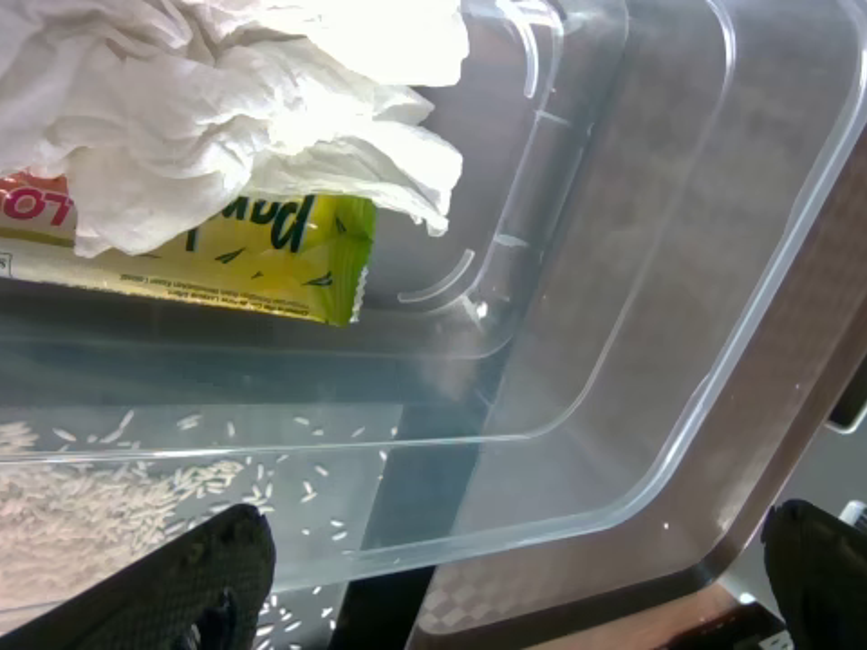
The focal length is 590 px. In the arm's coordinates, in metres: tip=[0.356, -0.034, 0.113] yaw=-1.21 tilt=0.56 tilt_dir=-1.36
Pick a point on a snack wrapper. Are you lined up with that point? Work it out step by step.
Snack wrapper: at (275, 259)
Spot straight below the gripper: (341, 304)
Error right in the picture ≈ -0.014 m
Error up in the picture ≈ 0.015 m
Picture right, in the arm's axes = (cos(yaw), sin(yaw)) = (cos(-1.21), sin(-1.21)) = (0.353, -0.936)
Picture up, in the arm's axes = (-sin(yaw), cos(yaw)) = (0.936, 0.353)
Move = error right * picture right + error up * picture up = -0.014 * (0.353, -0.936) + 0.015 * (0.936, 0.353) = (0.009, 0.018) m
Goal = tip + move = (0.356, -0.034) + (0.009, 0.018) = (0.365, -0.016) m
Length of the move = sqrt(0.009^2 + 0.018^2) = 0.02012 m
Lined up (within 0.02 m)? 0.02012 >= 0.02, so no
